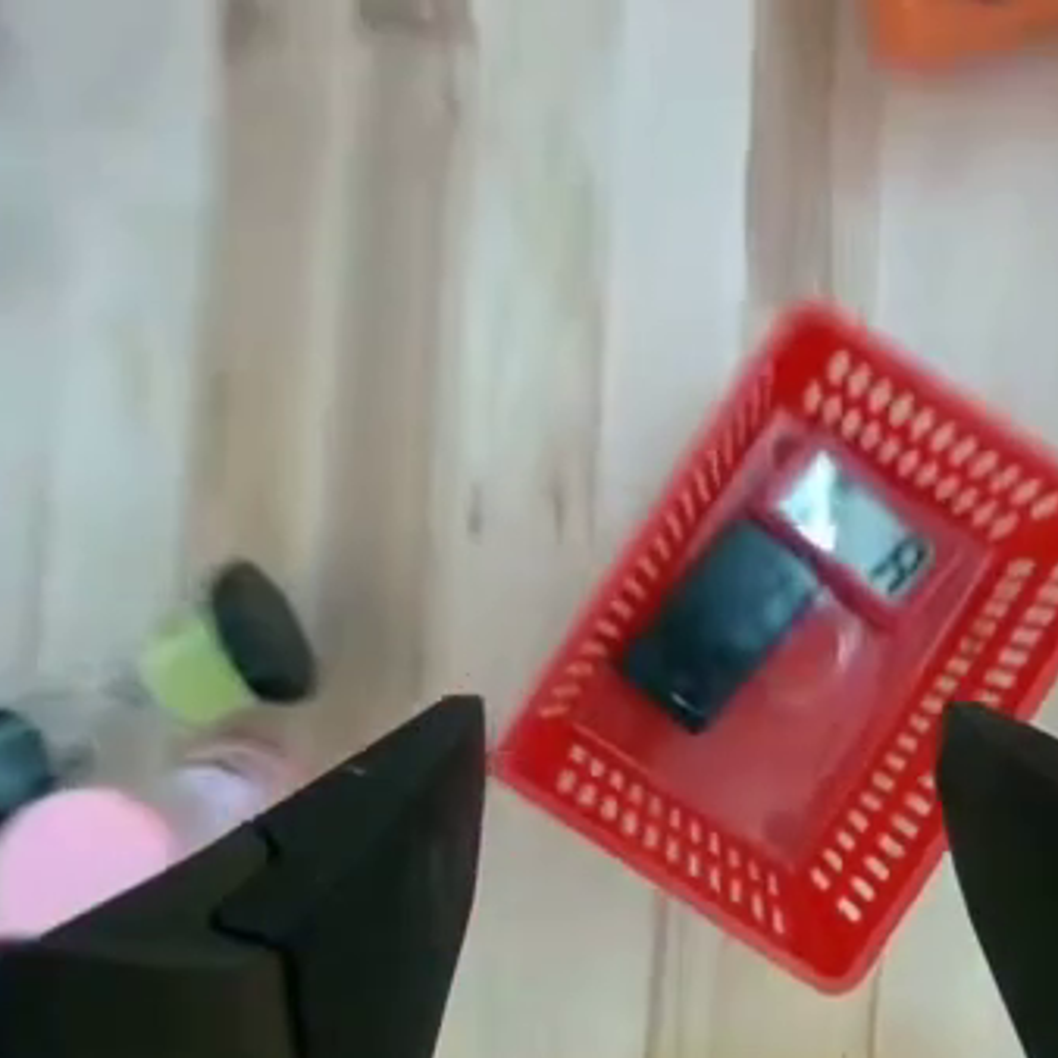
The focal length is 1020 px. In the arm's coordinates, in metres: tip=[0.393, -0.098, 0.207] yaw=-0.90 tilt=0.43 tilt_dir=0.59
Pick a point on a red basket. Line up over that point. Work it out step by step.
Red basket: at (809, 906)
Going straight down, the gripper lands at: (632, 679)
Gap right in the image: about 0.051 m
Gap up in the image: about -0.066 m
Image right, in the arm's axes = (cos(yaw), sin(yaw)) = (cos(-0.90), sin(-0.90)) = (0.622, -0.783)
Image up, in the arm's axes = (-sin(yaw), cos(yaw)) = (0.783, 0.622)
Move = gap right * image right + gap up * image up = 0.051 * (0.622, -0.783) + (-0.066) * (0.783, 0.622) = (-0.020, -0.081) m
New position = tip + move = (0.393, -0.098) + (-0.020, -0.081) = (0.373, -0.179) m
Distance to move = sqrt((-0.020)^2 + (-0.081)^2) = 0.083 m
Lined up before moving (within 0.02 m)? 0.083 >= 0.02, so no
